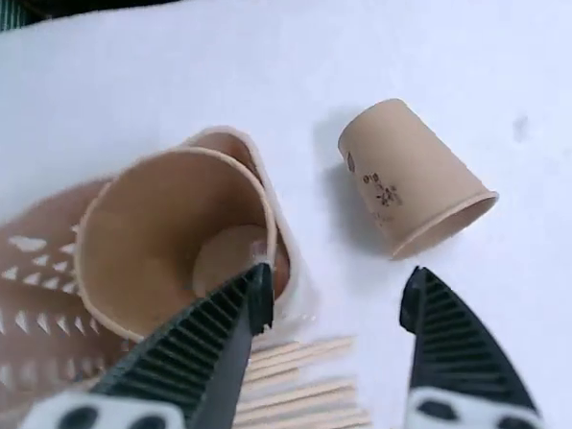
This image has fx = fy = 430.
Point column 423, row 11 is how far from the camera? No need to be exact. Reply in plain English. The depth of point column 423, row 11 is 34 centimetres.
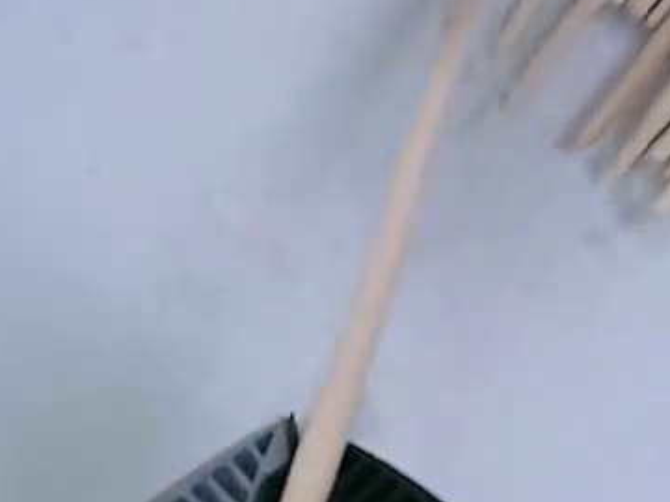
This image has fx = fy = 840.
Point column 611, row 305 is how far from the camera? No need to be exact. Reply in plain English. The depth of point column 611, row 305 is 23 centimetres.
